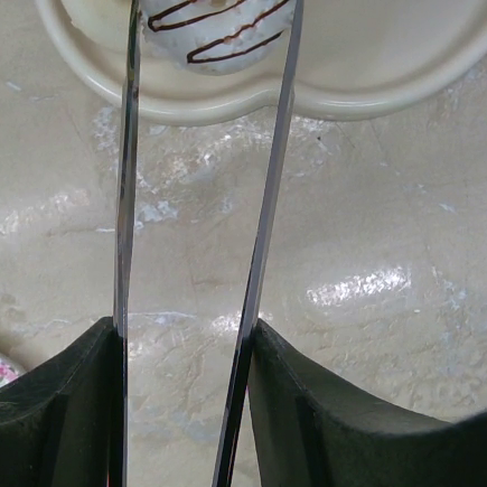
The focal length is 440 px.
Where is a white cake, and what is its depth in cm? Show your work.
Pixel: (213, 28)
Opposite edges: (147, 37), (281, 37)
Size in pixels = 281 - 147 = 134 px
Actual size ≈ 5.4 cm
Depth = focal length × actual size / size in pixels = 440 × 5.4 / 134 = 17.7 cm
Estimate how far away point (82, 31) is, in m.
0.232
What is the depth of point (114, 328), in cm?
13.2
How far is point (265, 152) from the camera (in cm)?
25.0
